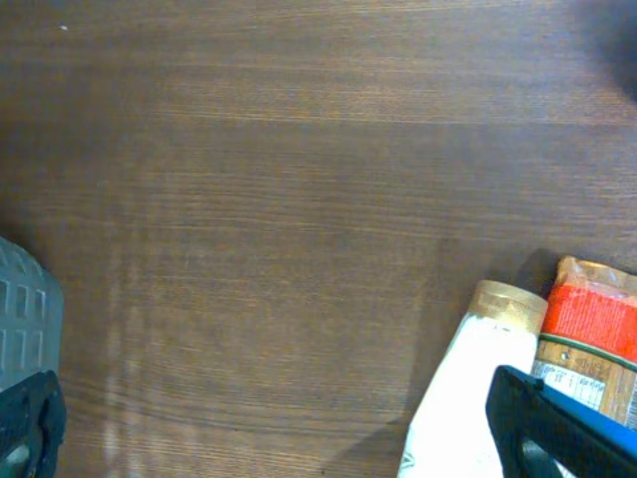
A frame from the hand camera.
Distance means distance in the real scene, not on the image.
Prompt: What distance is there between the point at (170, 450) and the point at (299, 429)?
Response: 11 centimeters

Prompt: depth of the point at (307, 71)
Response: 42 centimeters

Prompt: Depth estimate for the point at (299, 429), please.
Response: 34 centimeters

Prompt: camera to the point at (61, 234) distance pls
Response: 38 centimeters

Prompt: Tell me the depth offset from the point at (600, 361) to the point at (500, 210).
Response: 7 centimeters

